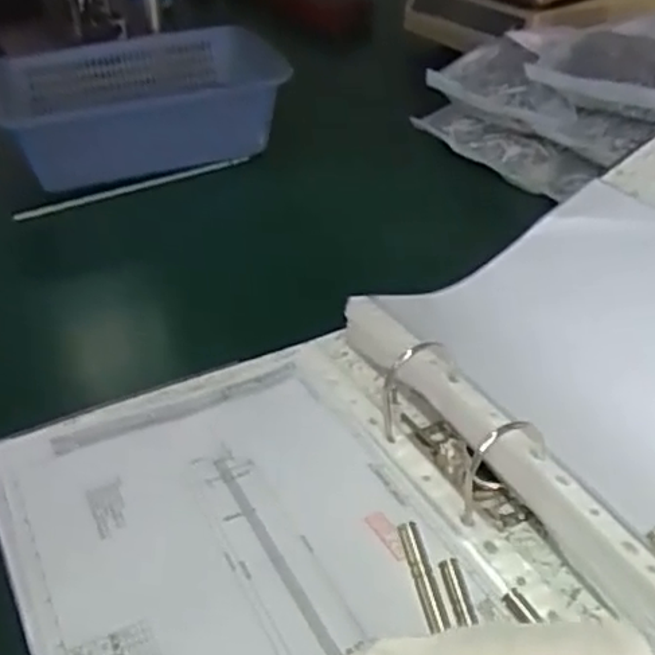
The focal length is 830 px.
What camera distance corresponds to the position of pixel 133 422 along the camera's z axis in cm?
52.0

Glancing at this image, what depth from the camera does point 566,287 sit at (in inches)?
23.20

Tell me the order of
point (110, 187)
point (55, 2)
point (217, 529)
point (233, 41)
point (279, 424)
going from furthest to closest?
1. point (55, 2)
2. point (233, 41)
3. point (110, 187)
4. point (279, 424)
5. point (217, 529)

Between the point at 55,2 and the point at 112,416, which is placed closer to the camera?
the point at 112,416

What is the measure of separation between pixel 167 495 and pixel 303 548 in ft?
0.280

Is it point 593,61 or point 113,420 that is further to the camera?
point 593,61

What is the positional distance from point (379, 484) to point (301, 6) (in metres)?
0.916

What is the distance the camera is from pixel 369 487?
0.472 metres

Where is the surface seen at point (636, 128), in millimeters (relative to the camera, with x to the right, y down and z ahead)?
(256, -165, 694)

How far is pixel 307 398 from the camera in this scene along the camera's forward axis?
21.04 inches

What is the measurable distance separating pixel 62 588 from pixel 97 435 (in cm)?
11.3

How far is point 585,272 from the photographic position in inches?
23.13

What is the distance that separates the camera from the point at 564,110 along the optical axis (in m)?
0.744

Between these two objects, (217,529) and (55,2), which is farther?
(55,2)

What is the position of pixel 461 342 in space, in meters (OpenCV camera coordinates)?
(0.096, 0.011, 0.591)

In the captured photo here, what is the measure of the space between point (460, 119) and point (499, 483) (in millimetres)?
461

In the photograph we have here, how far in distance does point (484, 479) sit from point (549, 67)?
442 millimetres

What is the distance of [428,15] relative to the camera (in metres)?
1.021

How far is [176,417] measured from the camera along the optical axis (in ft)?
1.715

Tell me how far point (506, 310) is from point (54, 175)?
443 millimetres

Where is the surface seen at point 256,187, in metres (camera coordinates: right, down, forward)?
(-0.073, -0.142, 0.837)

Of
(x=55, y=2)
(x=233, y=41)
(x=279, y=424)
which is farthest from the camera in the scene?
(x=55, y=2)

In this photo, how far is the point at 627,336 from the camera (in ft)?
1.804
